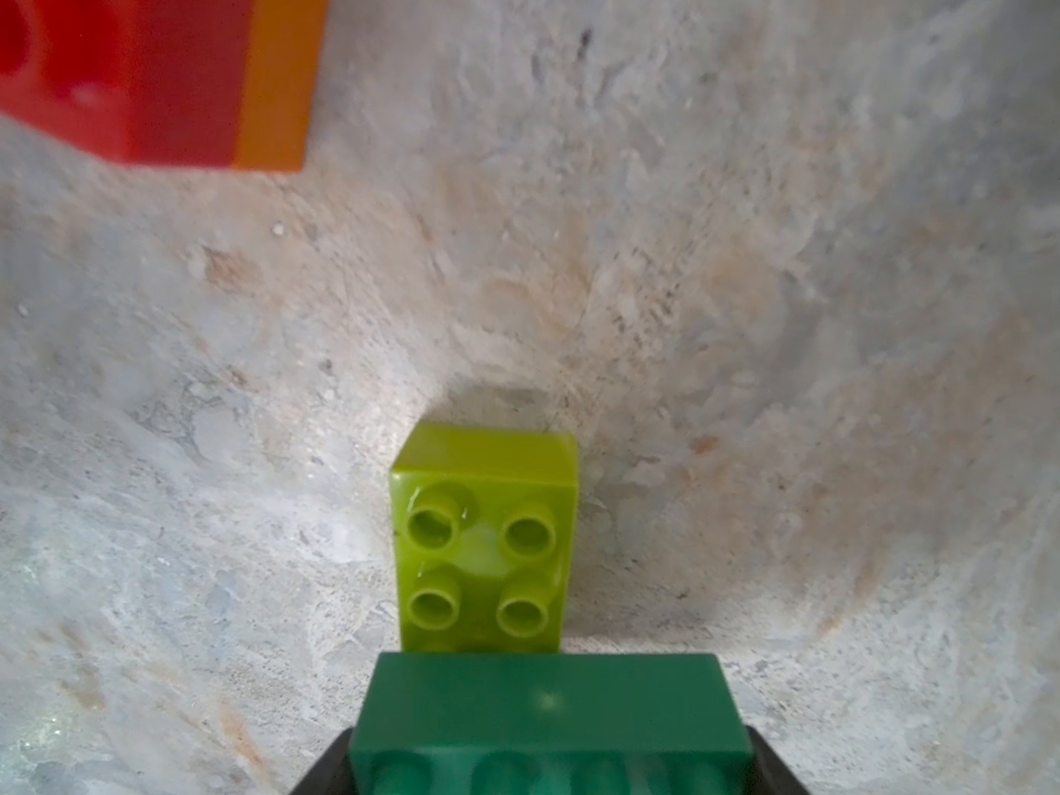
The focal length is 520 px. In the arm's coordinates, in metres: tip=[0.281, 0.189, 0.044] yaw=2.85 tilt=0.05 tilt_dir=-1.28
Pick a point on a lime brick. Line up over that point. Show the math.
Lime brick: pixel (485, 542)
Spot straight below the gripper: (541, 750)
Error right in the image ≈ -0.010 m
Error up in the image ≈ 0.036 m
Image right, in the arm's axes = (cos(yaw), sin(yaw)) = (cos(2.85), sin(2.85)) = (-0.958, 0.287)
Image up, in the arm's axes = (-sin(yaw), cos(yaw)) = (-0.287, -0.958)
Move = error right × image right + error up × image up = -0.010 × (-0.958, 0.287) + 0.036 × (-0.287, -0.958) = (-0.001, -0.037) m
Goal = tip + move = (0.281, 0.189) + (-0.001, -0.037) = (0.280, 0.152) m
Distance to move = √((-0.001)² + (-0.037)²) = 0.037 m
Lined up to begin with (within 0.02 m)? 0.037 ≥ 0.02, so no
